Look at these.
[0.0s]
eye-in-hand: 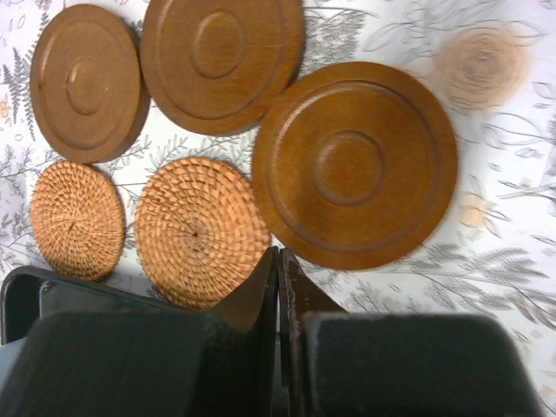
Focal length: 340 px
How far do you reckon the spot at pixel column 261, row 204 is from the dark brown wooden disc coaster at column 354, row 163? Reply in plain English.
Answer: Around 5.8 cm, point to point.
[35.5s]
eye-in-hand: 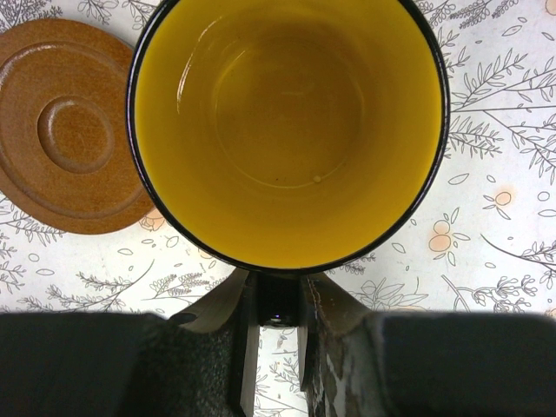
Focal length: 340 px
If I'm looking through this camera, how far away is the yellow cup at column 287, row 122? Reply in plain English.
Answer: Roughly 16.7 cm.
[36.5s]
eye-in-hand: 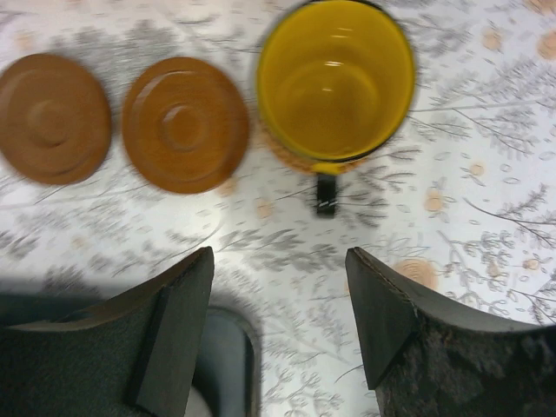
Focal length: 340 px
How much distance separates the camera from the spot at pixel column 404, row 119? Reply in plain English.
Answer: Close to 18.1 cm.
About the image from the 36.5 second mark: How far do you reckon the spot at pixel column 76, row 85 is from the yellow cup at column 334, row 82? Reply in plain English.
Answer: Estimated: 21.0 cm.
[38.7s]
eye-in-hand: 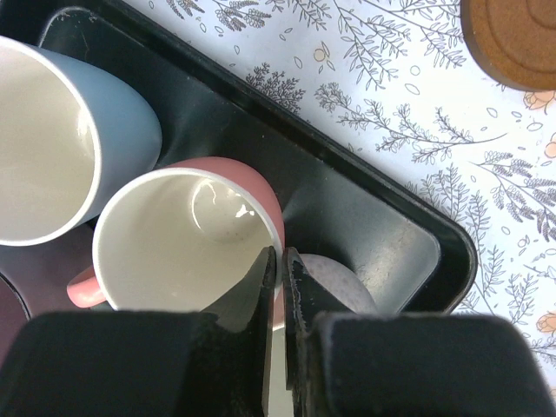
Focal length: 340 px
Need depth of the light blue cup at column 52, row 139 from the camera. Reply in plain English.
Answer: I'd say 20.1 cm.
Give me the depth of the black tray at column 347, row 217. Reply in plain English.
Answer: That's 24.1 cm.
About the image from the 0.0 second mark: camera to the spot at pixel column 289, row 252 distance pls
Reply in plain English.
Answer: Around 13.6 cm.
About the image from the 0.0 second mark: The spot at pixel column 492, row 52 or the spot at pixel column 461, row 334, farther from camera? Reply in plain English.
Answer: That's the spot at pixel column 492, row 52.
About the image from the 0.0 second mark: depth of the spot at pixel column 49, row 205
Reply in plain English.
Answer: The spot at pixel column 49, row 205 sits about 27.3 cm away.
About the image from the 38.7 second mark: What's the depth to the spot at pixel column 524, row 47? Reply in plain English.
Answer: It's about 20.2 cm away.
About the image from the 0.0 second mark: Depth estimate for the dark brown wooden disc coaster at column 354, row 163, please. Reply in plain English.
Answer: 17.8 cm from the camera.
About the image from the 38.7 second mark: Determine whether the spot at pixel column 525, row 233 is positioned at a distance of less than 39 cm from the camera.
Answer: Yep
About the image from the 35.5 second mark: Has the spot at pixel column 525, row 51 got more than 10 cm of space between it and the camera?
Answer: Yep
